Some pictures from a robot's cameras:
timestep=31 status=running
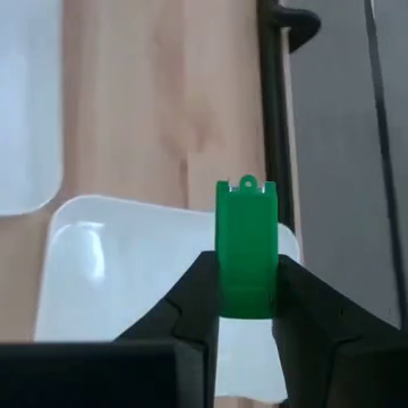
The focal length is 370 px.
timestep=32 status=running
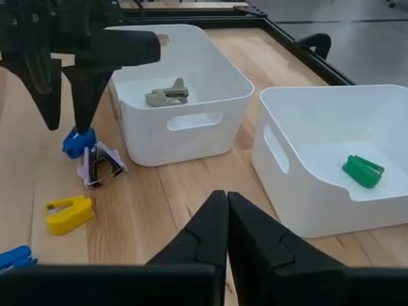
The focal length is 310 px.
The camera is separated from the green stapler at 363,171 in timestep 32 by 0.33 m.
